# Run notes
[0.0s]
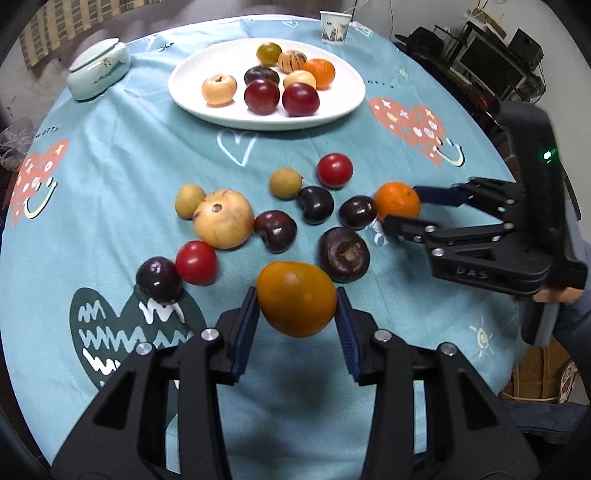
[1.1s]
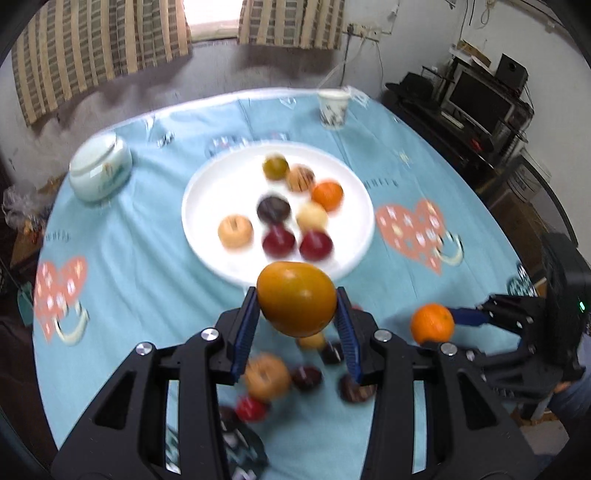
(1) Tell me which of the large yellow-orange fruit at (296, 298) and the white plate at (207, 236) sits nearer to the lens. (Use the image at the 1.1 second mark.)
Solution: the large yellow-orange fruit
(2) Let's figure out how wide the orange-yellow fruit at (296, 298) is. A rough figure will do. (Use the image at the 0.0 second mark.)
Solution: 4 centimeters
